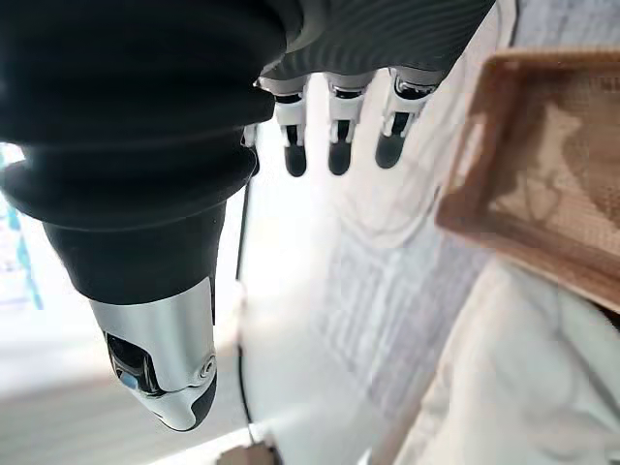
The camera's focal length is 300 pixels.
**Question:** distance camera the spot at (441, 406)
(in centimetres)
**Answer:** 52.7

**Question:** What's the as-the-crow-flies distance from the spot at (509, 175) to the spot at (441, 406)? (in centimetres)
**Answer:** 41.1

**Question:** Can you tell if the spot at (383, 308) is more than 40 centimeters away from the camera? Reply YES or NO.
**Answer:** YES

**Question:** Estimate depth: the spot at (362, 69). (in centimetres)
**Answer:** 10.8

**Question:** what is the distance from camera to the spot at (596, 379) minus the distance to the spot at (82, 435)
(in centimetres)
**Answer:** -152.1

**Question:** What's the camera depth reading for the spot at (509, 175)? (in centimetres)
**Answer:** 51.4

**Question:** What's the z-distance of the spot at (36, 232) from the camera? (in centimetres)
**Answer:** 155.9

